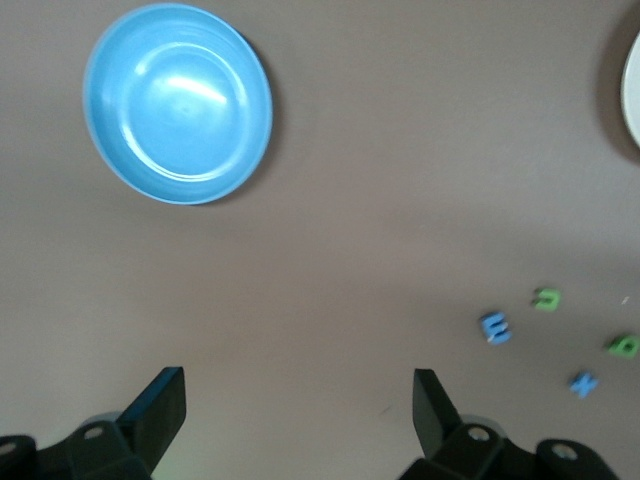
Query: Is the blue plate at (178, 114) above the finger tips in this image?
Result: yes
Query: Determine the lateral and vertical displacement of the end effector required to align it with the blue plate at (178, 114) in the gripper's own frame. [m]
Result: 0.149 left, 0.181 up
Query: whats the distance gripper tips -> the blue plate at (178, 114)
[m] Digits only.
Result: 0.361
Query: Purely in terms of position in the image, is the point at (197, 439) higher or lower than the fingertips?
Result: lower
